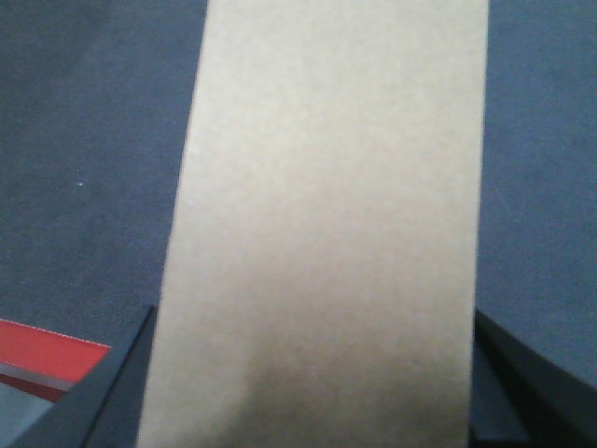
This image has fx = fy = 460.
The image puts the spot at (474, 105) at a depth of 9 cm.
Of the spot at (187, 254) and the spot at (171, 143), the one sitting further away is the spot at (171, 143).
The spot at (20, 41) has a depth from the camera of 60 cm.
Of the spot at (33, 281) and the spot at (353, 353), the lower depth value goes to the spot at (353, 353).
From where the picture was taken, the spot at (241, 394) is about 8 cm away.
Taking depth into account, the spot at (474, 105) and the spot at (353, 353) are 5 cm apart.
